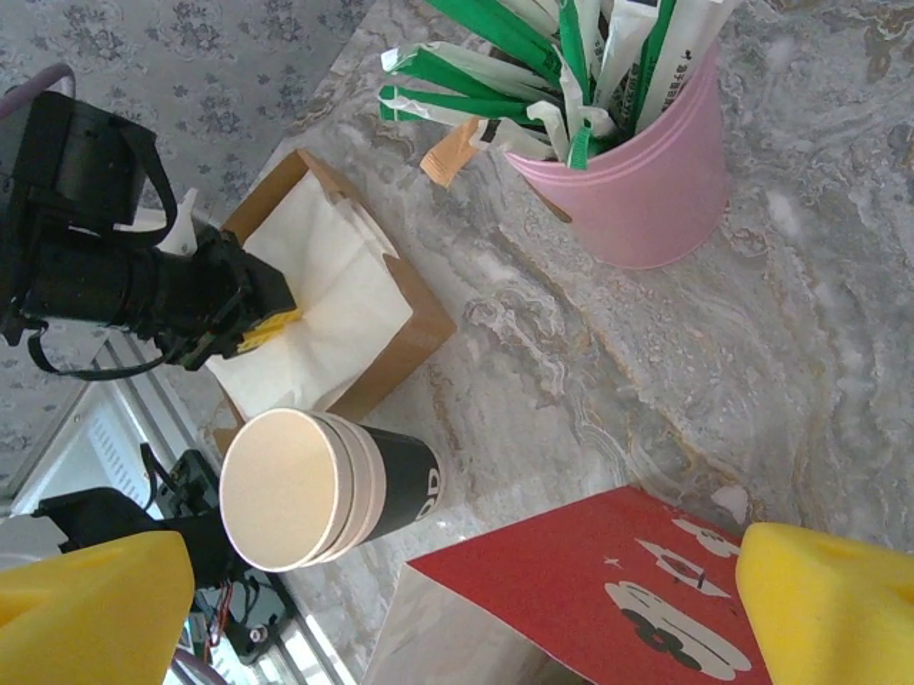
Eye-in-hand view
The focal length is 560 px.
> Are my finger tips less than 0.3 m off from the white napkin near (329,249)?
Nope
